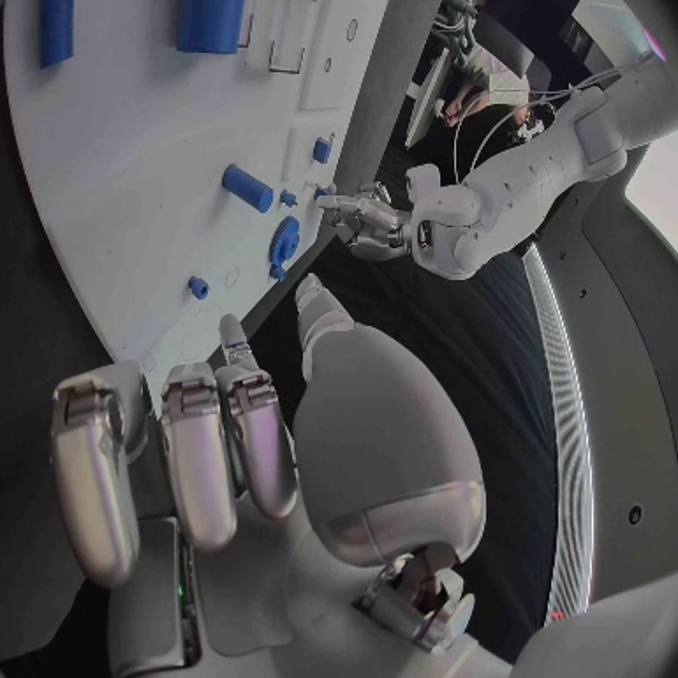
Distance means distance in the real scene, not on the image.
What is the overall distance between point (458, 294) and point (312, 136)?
141.4cm

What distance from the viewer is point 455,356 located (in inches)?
43.84

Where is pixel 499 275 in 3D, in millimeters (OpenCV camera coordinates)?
(1550, -479, 1977)

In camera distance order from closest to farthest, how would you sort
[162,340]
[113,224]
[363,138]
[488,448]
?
[113,224] < [162,340] < [363,138] < [488,448]

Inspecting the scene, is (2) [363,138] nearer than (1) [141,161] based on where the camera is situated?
No

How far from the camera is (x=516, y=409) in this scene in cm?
116.1

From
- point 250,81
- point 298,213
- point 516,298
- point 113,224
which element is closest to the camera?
point 113,224

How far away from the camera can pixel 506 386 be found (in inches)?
47.47

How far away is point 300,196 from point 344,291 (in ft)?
2.25

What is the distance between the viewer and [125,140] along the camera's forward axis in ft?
0.22

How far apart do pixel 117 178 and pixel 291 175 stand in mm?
194

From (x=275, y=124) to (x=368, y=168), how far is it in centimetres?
48.2

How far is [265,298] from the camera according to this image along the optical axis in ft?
1.24

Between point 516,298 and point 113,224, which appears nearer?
point 113,224

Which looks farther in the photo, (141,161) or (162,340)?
(162,340)

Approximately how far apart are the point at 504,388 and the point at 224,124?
1534 mm

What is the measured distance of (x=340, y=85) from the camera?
8.80 inches

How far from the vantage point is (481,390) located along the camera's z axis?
1096mm

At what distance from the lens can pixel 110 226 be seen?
3.08 inches

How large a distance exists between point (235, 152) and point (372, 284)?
3.166 feet

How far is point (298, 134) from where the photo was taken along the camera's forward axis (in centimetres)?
20.8

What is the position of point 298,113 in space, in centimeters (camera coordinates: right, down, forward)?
(-3.6, -18.3, 19.5)

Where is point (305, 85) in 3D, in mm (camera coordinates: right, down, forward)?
(-26, -196, 176)
